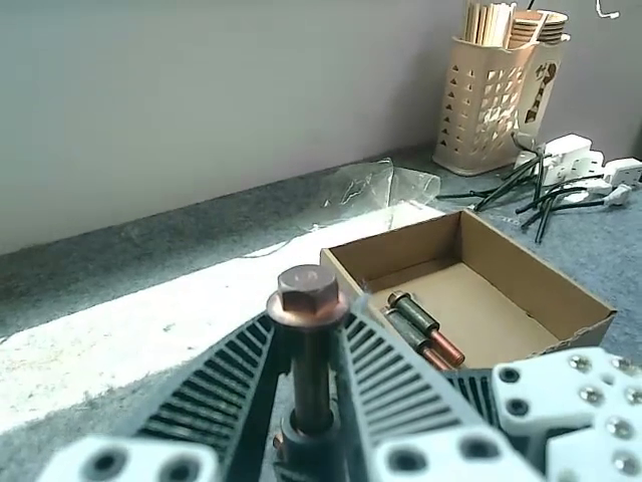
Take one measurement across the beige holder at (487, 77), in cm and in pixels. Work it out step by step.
Physical size ≈ 14.2 cm
Opposite edges: (488, 170), (507, 51)
Size in the image = sqrt((507 - 488)^2 + (170 - 51)^2) = 121 px
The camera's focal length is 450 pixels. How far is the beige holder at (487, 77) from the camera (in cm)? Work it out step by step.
Distance from the camera = focal length * physical size / size in the image = 450 * 14.2 / 121 = 52.8 cm
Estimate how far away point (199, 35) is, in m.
0.43
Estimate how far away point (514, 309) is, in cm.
36.6
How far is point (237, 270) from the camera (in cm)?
39.2
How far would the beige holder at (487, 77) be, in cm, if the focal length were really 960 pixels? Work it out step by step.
Distance from the camera = focal length * physical size / size in the image = 960 * 14.2 / 121 = 112.7 cm
